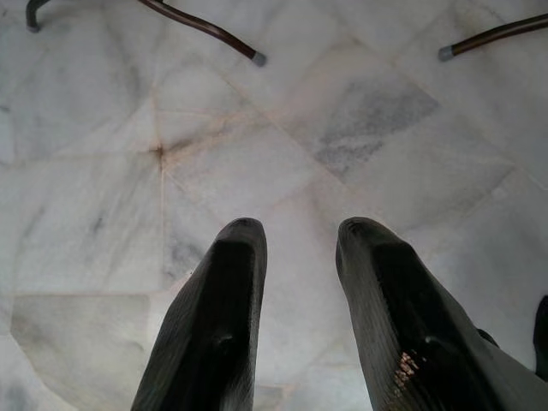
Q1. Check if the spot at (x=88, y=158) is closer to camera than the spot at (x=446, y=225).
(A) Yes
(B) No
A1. (B)

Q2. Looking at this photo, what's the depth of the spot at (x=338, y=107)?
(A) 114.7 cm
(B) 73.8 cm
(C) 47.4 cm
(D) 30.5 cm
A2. (B)

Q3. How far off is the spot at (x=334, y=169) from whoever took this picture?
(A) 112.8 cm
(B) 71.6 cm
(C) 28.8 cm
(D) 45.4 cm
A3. (B)

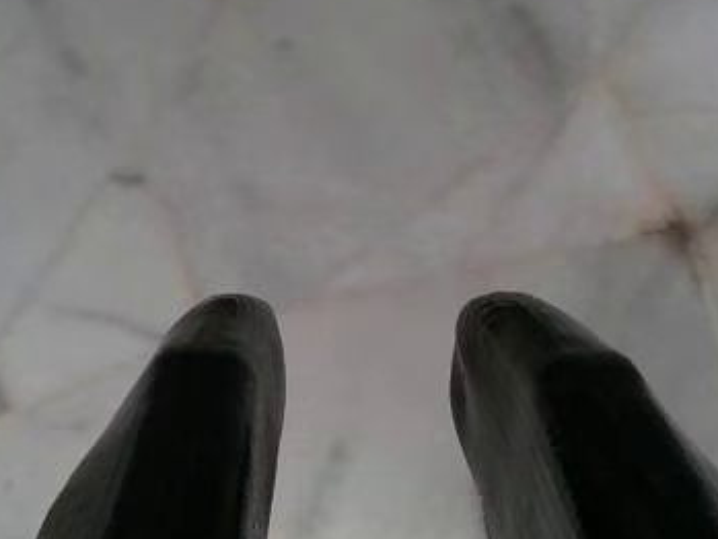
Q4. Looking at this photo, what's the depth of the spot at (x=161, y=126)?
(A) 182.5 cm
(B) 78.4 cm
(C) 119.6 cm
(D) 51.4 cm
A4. (B)

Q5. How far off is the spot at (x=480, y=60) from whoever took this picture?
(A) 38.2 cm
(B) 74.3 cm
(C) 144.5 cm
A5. (B)

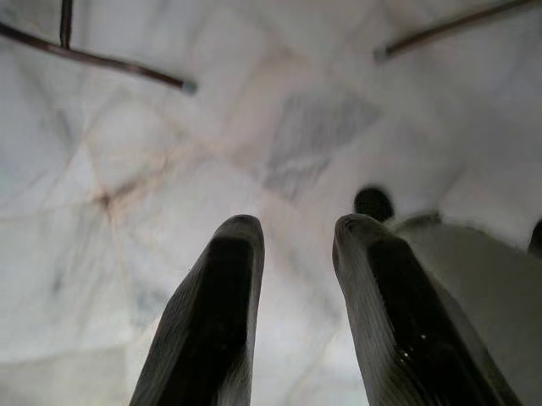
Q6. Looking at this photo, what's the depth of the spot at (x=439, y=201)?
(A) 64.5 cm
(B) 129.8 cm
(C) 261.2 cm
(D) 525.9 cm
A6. (A)

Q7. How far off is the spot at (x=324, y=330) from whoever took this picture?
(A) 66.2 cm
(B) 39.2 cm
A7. (A)

